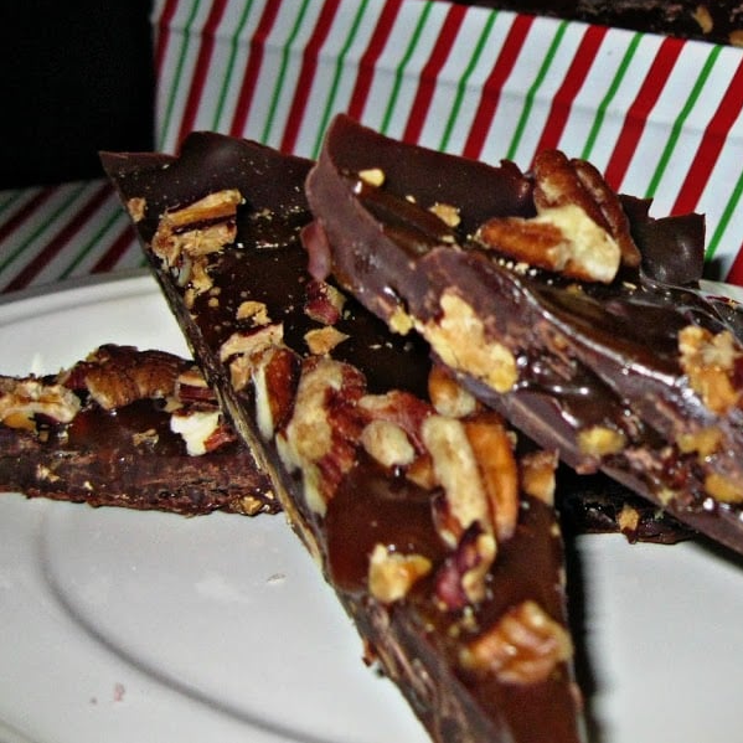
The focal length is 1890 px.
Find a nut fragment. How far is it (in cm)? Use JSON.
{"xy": [323, 427], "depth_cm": 23.8}
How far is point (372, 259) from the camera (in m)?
0.241
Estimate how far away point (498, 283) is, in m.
0.234
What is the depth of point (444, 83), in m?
0.383
